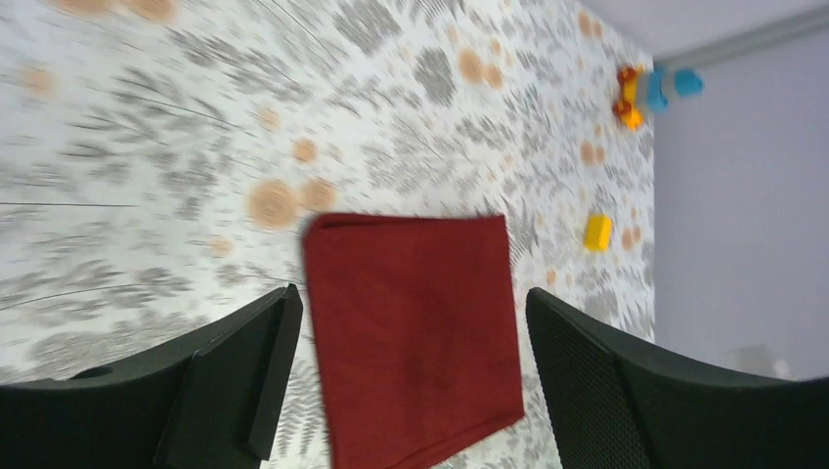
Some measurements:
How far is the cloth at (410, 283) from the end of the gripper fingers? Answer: 10 inches
